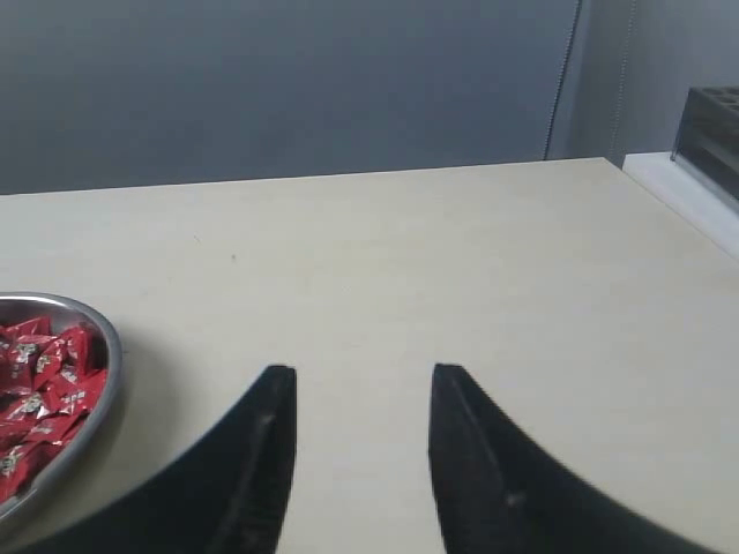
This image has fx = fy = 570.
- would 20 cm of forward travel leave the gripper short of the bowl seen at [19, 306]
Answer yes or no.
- yes
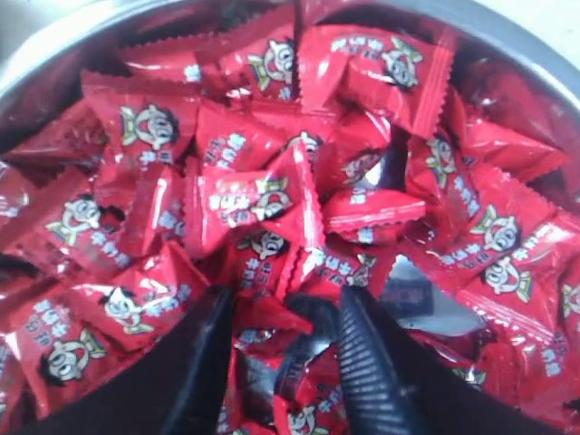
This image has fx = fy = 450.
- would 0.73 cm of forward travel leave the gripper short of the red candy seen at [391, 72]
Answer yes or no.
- yes
